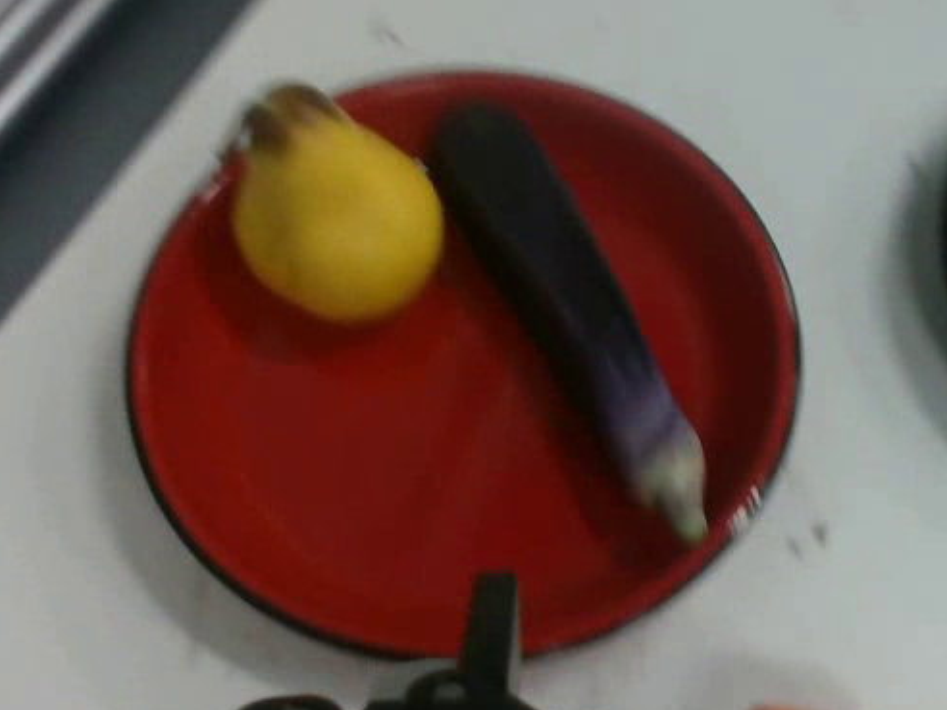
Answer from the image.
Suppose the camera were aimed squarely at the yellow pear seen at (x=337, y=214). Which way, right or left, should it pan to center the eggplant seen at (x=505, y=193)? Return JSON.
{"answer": "right"}

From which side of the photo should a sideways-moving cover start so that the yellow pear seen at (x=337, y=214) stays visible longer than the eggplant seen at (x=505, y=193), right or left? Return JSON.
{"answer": "right"}

